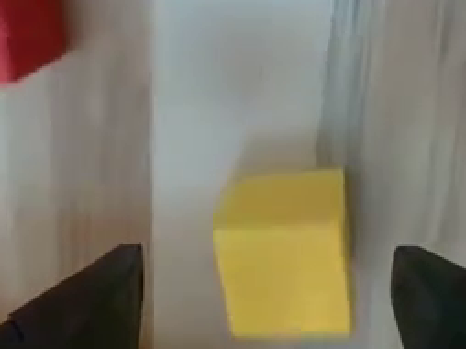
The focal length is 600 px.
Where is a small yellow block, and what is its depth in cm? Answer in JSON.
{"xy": [281, 252], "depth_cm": 13.4}
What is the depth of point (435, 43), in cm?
13.9
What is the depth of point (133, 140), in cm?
16.2
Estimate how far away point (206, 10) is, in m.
0.14
